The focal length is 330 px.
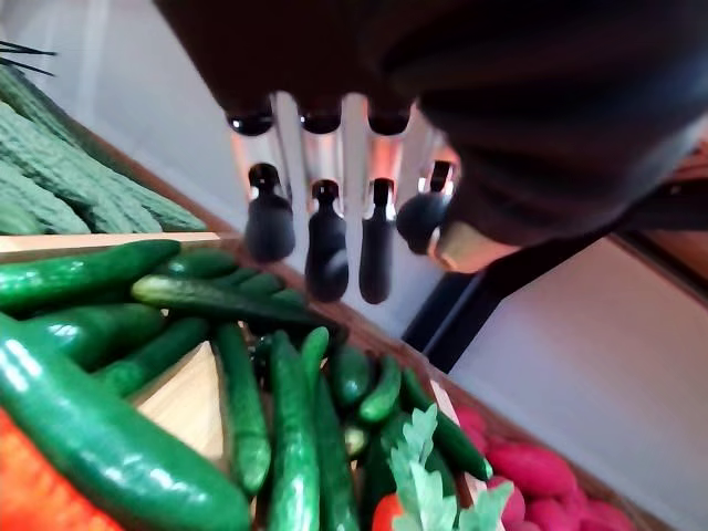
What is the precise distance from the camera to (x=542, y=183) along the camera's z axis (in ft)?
0.216

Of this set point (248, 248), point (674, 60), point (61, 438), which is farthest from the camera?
point (248, 248)

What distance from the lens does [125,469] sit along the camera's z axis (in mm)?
102

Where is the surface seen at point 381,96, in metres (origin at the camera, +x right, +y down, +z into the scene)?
(0.004, -0.042, 0.078)

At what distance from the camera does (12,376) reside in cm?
10.0

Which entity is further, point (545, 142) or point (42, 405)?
point (42, 405)

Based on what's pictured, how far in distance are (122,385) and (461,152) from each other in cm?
16.9

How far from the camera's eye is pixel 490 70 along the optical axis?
0.052 metres

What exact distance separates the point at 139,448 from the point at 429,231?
4.74 inches

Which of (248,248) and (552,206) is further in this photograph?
(248,248)

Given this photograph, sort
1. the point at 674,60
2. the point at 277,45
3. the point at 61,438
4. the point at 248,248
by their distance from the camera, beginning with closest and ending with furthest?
the point at 674,60 < the point at 277,45 < the point at 61,438 < the point at 248,248

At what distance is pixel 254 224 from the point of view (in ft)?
0.455

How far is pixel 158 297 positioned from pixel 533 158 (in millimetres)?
241

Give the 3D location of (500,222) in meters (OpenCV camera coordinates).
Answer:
(0.034, -0.013, 0.083)

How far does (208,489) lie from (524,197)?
0.129 m

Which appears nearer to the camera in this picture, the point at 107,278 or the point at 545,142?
the point at 545,142

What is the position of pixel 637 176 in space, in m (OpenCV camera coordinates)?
(0.048, -0.018, 0.059)

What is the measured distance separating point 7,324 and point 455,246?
15.3cm

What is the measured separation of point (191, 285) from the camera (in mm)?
252

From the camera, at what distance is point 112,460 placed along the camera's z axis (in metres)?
0.101

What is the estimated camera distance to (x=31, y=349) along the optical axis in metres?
0.108

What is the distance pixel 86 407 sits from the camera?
4.07 inches
